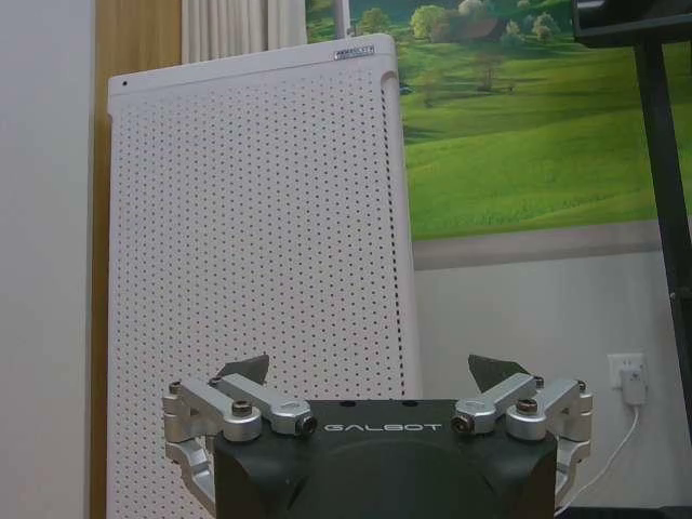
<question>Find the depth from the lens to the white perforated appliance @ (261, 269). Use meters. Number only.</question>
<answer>0.721</answer>
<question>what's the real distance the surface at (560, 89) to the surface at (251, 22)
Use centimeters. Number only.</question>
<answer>88.2</answer>
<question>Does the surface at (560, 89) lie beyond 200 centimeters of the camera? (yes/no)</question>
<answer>No</answer>
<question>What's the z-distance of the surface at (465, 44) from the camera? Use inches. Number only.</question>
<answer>48.3</answer>
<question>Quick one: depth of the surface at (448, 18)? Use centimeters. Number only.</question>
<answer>124.3</answer>
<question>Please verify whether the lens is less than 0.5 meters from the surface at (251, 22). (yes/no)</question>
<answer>No</answer>
